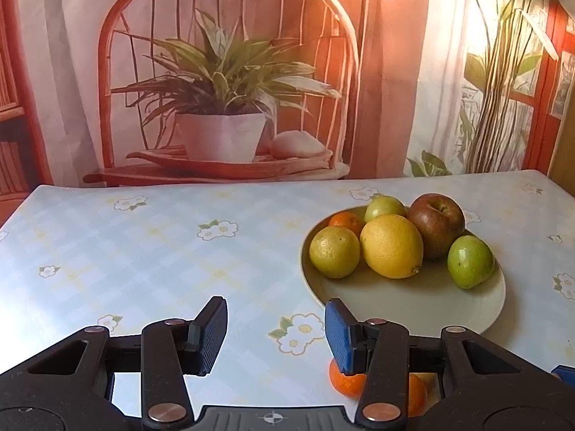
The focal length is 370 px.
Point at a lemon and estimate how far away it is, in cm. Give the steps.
Pixel: (390, 242)
Endpoints: (391, 214), (391, 278)
Span in pixels = 278 − 214 = 64 px
True span ≈ 5.6 cm
Depth = focal length × true span ÷ span in pixels = 370 × 5.6 ÷ 64 = 32.4 cm
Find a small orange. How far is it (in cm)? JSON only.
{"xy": [350, 218], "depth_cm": 35.3}
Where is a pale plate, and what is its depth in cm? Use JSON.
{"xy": [425, 301], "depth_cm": 30.0}
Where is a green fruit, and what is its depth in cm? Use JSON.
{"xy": [471, 260], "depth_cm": 29.0}
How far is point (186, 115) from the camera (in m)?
0.541
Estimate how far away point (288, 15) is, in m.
0.464
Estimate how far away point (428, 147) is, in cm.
61.8
